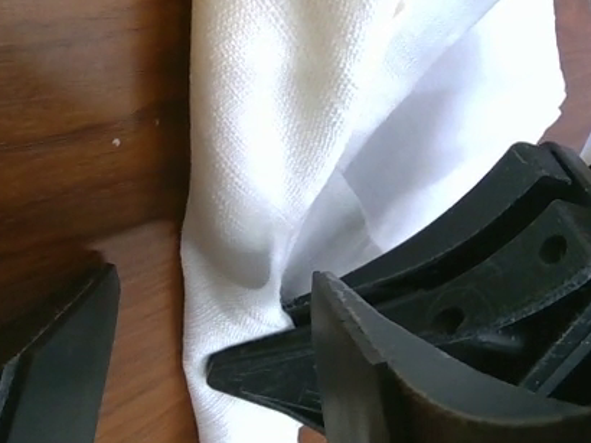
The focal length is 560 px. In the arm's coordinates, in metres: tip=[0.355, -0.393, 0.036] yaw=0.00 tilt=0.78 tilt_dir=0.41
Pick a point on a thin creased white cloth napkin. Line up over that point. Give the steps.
Thin creased white cloth napkin: pixel (375, 44)
Spot straight below the gripper: (163, 245)
Error right in the picture ≈ 0.039 m
Error up in the picture ≈ 0.059 m
Picture right, in the arm's axes = (cos(yaw), sin(yaw)) = (cos(0.00), sin(0.00)) = (1.000, 0.000)
Picture up, in the arm's axes = (-sin(yaw), cos(yaw)) = (0.000, 1.000)
Move = error right * picture right + error up * picture up = 0.039 * (1.000, 0.000) + 0.059 * (0.000, 1.000) = (0.039, 0.059) m
New position = tip + move = (0.355, -0.393) + (0.039, 0.059) = (0.394, -0.334) m
Length of the move = sqrt(0.039^2 + 0.059^2) = 0.071 m
Lined up to begin with (within 0.02 m)? 0.071 >= 0.02, so no
